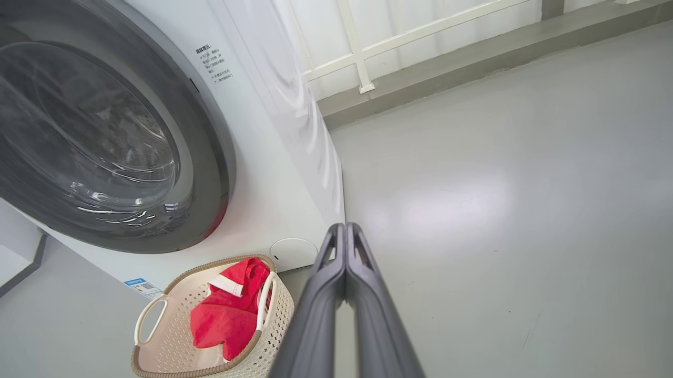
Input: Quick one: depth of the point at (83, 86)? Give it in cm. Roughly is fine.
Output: 36 centimetres, roughly.
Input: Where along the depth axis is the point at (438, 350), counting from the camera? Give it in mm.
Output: Around 402 millimetres.
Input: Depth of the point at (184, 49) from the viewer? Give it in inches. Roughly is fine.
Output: It's about 13 inches away.
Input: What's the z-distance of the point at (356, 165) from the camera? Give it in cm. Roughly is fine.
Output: It's roughly 90 centimetres from the lens.
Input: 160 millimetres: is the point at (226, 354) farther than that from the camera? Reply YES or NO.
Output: YES
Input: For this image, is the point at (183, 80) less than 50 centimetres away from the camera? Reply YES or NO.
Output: YES
